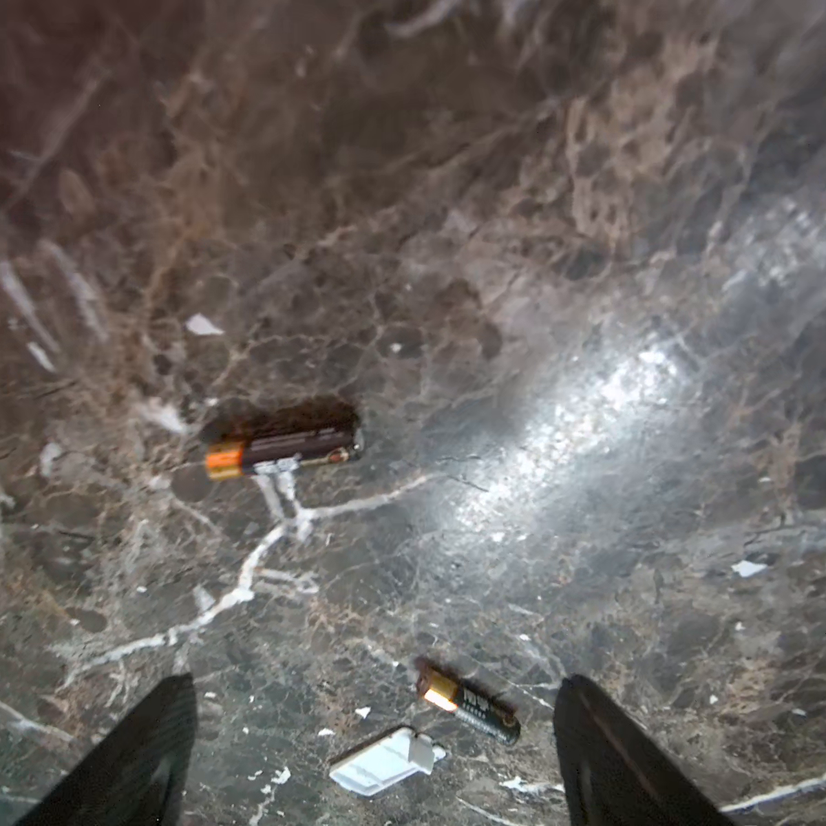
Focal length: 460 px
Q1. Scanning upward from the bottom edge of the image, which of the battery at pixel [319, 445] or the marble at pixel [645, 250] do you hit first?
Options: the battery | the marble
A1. the battery

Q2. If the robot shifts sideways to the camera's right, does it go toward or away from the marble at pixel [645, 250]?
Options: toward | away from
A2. toward

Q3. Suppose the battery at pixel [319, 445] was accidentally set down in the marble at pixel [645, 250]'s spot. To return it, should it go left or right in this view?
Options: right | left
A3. left

